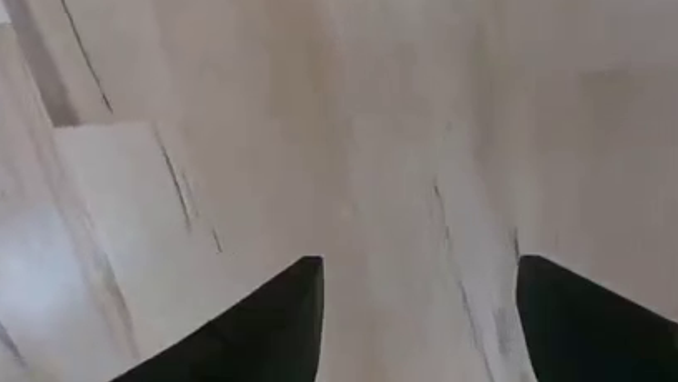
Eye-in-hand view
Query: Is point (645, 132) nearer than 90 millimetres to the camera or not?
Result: no
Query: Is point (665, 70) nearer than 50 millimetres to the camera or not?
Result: no
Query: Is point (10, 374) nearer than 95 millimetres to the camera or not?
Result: no
